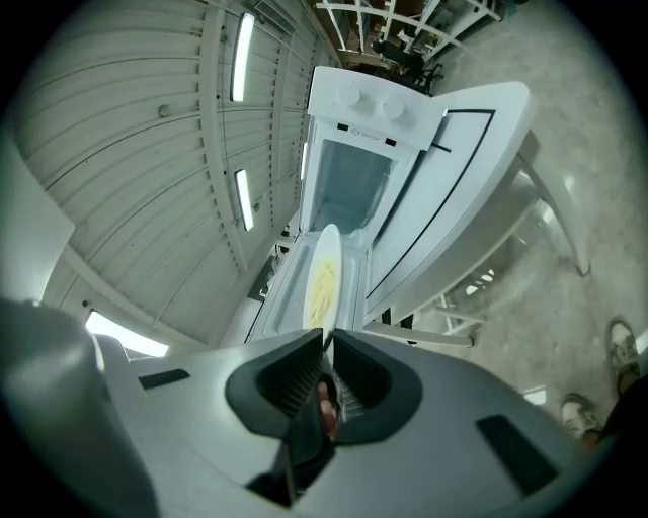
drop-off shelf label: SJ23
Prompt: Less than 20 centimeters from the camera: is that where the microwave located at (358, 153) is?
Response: No.

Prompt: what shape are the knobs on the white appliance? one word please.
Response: round

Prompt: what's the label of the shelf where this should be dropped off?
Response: the drop-off shelf label is SJ23.

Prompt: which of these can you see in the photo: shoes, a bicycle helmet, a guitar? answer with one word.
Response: shoes

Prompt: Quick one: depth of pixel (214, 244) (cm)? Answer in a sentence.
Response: It's roughly 230.1 centimeters from the lens.

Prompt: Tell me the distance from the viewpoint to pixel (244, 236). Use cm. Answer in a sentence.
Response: I'd estimate 311.0 centimeters.

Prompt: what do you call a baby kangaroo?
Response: a baby kangaroo is called a joey.

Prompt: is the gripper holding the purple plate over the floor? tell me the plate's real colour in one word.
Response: white

